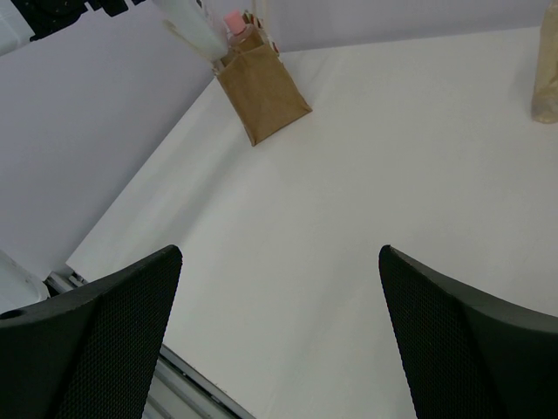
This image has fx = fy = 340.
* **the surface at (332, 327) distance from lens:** 16.1 in
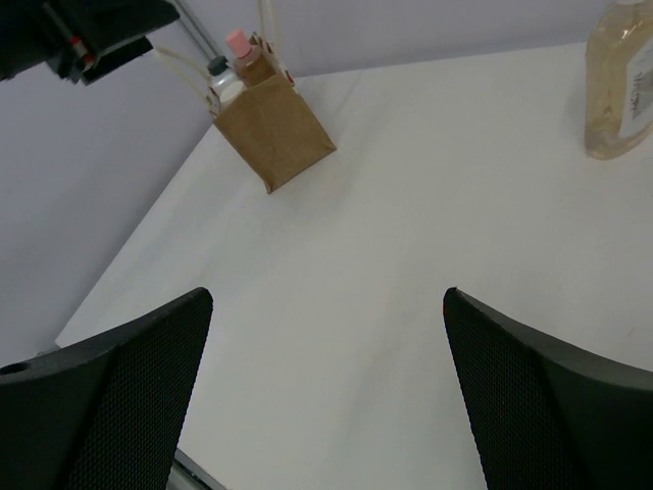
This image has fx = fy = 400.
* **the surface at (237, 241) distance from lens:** 25.8 in
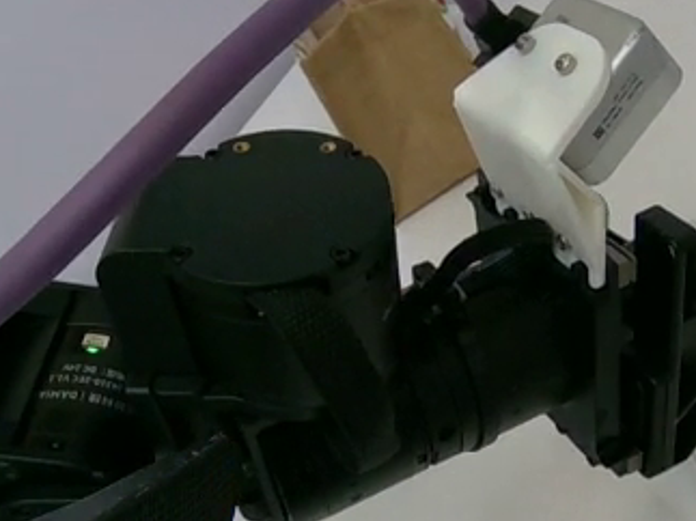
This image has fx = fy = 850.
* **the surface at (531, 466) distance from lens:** 18.8 in
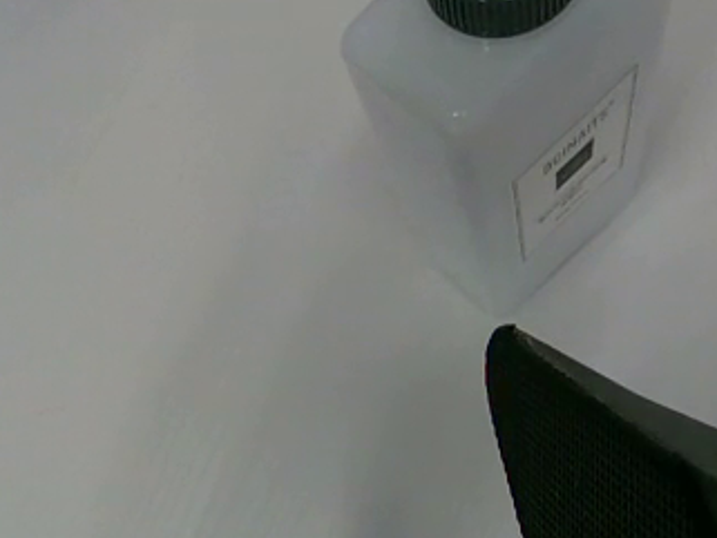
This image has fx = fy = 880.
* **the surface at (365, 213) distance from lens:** 14.5 in
